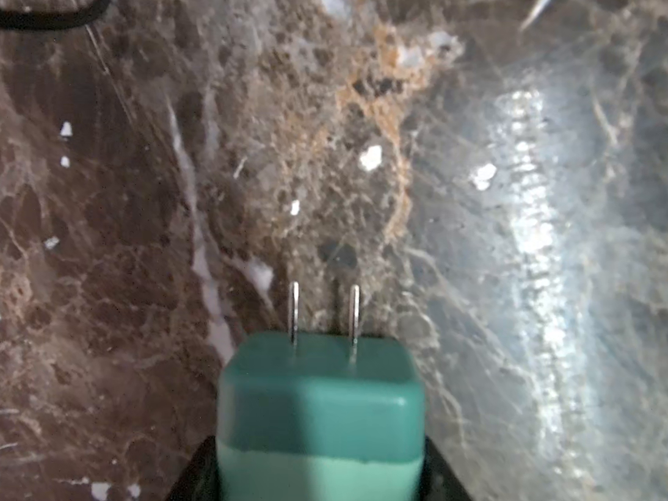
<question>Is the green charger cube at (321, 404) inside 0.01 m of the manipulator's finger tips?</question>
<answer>no</answer>
